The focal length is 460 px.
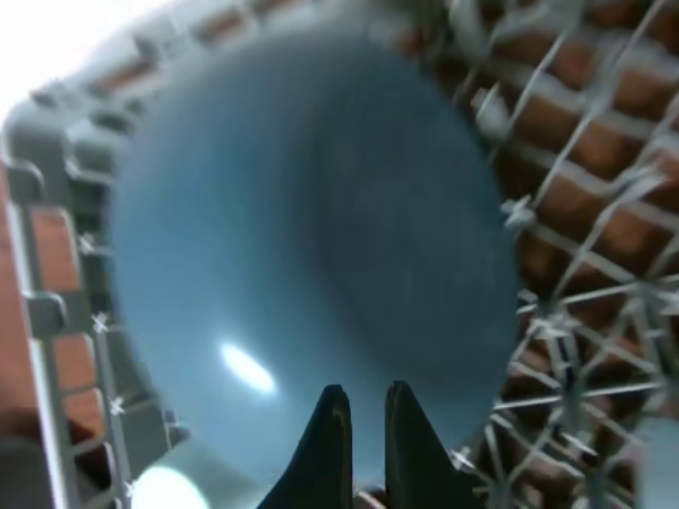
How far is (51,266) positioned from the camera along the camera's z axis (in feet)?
1.518

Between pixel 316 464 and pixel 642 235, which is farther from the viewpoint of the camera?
pixel 642 235

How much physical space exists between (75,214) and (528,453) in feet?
1.170

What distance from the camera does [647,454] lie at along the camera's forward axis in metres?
0.180

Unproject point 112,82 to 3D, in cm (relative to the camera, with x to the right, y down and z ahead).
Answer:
(-14.5, -11.1, 30.7)

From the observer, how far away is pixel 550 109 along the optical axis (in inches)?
9.75

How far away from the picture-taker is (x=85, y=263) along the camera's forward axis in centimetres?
35.9

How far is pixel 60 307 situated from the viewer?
1.099ft

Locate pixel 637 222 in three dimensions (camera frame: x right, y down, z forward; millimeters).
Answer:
(159, -17, 231)

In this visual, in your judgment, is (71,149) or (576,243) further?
(71,149)

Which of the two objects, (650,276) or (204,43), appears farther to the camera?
(204,43)

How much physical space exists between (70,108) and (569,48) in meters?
0.319

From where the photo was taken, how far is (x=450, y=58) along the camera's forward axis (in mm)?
269

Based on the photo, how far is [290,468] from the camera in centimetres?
6.9

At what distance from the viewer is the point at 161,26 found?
273 mm

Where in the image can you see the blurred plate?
[313,241]

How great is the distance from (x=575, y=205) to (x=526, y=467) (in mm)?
157

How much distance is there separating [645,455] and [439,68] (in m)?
0.227
